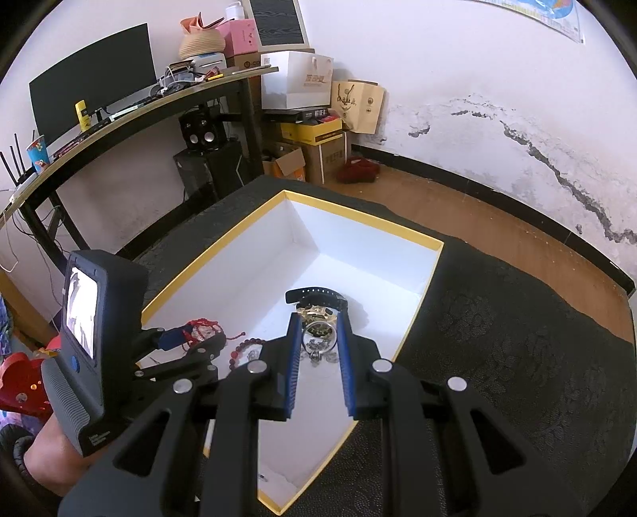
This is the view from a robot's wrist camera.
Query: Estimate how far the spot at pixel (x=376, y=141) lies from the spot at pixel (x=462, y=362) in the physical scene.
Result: 1.606m
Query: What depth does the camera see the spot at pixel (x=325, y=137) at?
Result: 1.216m
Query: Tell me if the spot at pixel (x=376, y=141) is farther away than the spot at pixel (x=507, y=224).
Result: Yes
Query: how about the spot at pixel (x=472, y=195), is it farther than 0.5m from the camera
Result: Yes
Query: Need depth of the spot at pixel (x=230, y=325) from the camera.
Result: 0.325m
